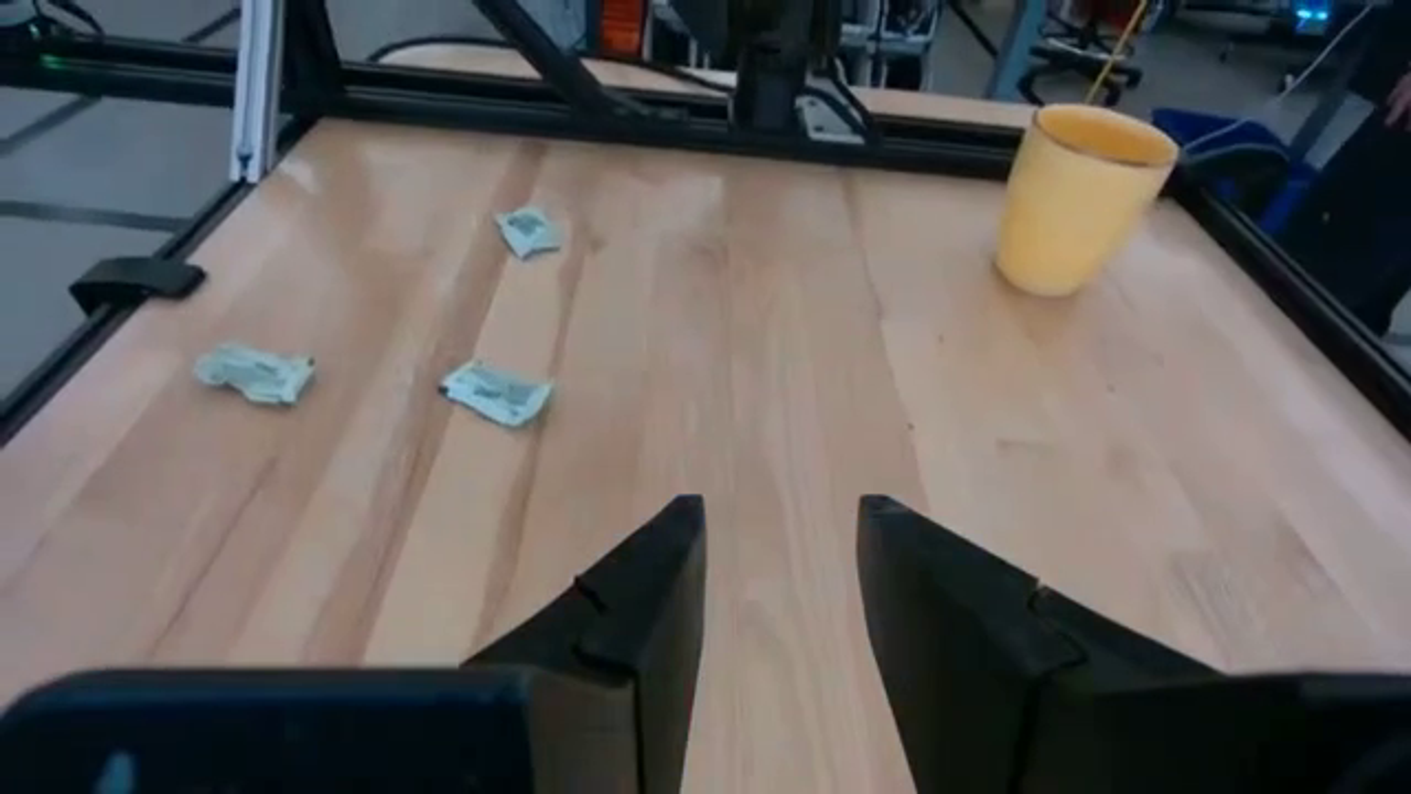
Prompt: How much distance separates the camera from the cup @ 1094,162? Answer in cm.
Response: Around 41.1cm.

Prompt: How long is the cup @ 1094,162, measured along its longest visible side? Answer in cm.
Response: It comes to about 12.3cm.

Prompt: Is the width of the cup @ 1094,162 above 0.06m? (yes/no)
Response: yes

